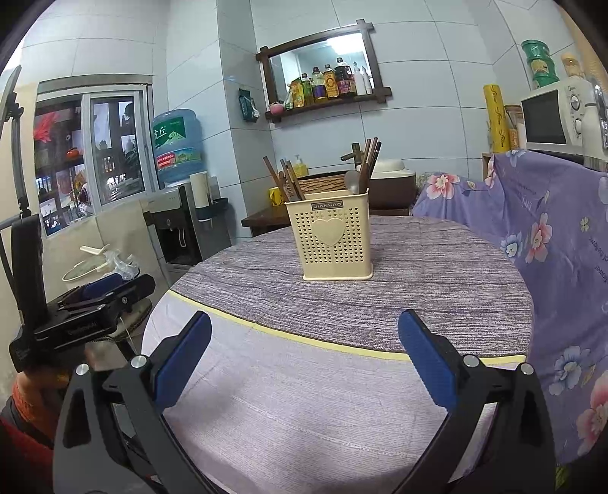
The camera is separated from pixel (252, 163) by 49.2 inches.
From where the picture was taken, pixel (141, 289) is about 6.4 inches away.
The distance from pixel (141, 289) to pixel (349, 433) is 8.8 inches.
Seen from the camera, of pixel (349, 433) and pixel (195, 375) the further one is pixel (195, 375).
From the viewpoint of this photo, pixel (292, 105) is 47.4 inches away.
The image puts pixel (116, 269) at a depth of 23.2 inches.
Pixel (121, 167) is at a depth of 39.6 inches.
